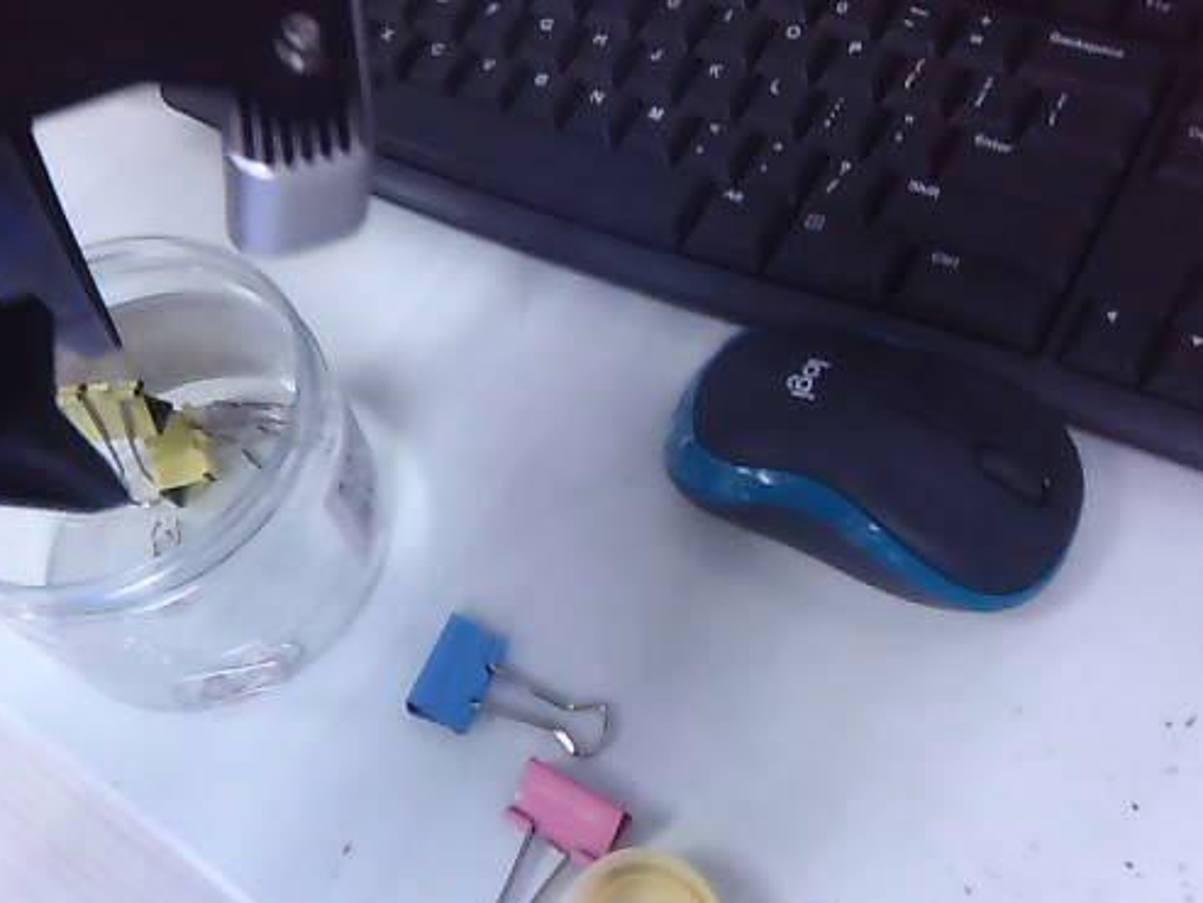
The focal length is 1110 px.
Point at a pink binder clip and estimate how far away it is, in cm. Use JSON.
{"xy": [579, 823], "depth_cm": 24.9}
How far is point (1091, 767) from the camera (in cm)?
24.5
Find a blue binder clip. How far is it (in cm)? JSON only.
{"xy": [450, 694], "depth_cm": 26.9}
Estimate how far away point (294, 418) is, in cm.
24.2
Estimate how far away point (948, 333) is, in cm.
28.0
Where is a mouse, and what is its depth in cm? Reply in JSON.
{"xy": [894, 462], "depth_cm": 25.0}
